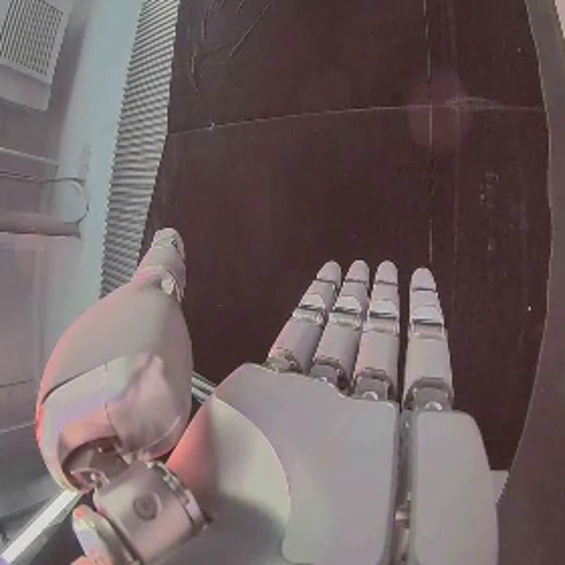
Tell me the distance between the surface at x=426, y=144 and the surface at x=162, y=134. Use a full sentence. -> The estimated distance from the surface at x=162, y=134 to the surface at x=426, y=144 is 102.9 centimeters.
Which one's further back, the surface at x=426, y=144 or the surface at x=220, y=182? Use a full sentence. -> Seen from the camera, of the surface at x=426, y=144 and the surface at x=220, y=182 the further one is the surface at x=220, y=182.
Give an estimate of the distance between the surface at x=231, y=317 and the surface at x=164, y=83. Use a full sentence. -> The Euclidean distance from the surface at x=231, y=317 to the surface at x=164, y=83 measures 91.2 centimeters.
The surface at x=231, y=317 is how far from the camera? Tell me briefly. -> The depth of the surface at x=231, y=317 is 91.1 centimeters.
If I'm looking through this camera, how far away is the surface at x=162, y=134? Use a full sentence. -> In camera coordinates, the surface at x=162, y=134 has a depth of 104.4 centimeters.
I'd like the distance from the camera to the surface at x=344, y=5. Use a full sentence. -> The surface at x=344, y=5 lies at roughly 69.1 centimeters from the camera.
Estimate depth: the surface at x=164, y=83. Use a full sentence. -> The surface at x=164, y=83 appears at a camera distance of 104.5 centimeters.
